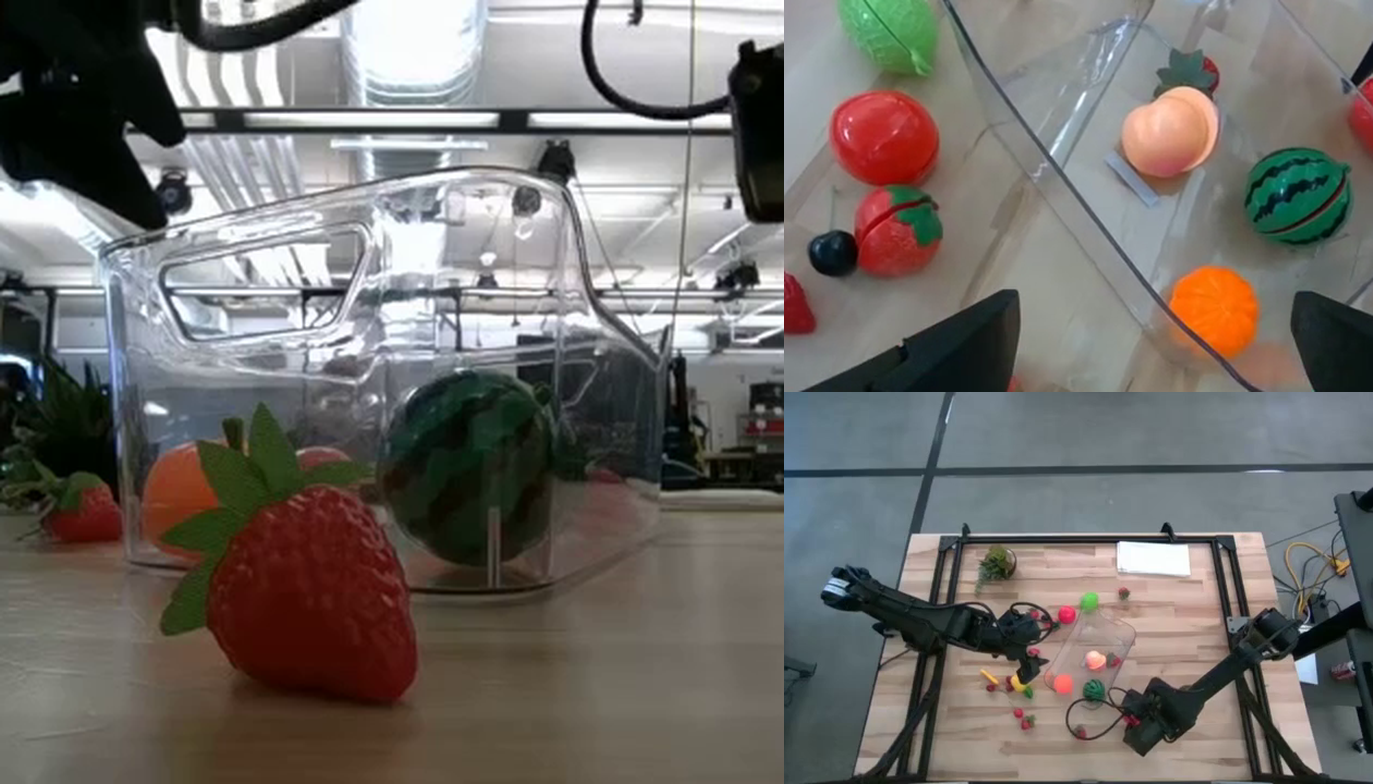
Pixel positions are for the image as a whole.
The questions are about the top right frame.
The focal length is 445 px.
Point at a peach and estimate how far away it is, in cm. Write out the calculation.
Position in the image: (1171, 132)
Endpoints: (1127, 158), (1218, 109)
Span in the image = sqrt((1218 - 1127)^2 + (158 - 109)^2) = 103 px
Physical span ≈ 6.2 cm
Distance = focal length * physical span / span in the image = 445 * 6.2 / 103 = 26.8 cm
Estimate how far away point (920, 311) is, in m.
0.246
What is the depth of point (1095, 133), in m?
0.298
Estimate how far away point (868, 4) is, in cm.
24.3
